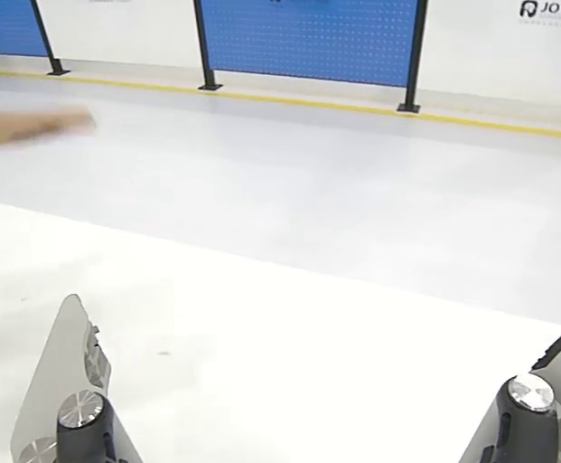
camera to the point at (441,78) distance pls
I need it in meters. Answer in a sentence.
The z-distance from the camera to the point at (441,78) is 2.55 metres.

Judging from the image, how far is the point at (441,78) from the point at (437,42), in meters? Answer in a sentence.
The direct distance between the point at (441,78) and the point at (437,42) works out to 0.20 metres.

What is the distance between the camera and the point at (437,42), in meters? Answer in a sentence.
The point at (437,42) is at a depth of 2.46 metres.

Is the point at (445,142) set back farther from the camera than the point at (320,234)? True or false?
true

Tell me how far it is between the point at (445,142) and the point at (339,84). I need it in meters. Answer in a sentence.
The Euclidean distance from the point at (445,142) to the point at (339,84) measures 0.96 metres.

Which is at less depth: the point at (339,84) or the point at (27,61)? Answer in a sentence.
Checking the point at (339,84) against the point at (27,61), the one with less depth is the point at (339,84).

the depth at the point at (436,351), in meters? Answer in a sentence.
The point at (436,351) is at a depth of 0.36 metres.

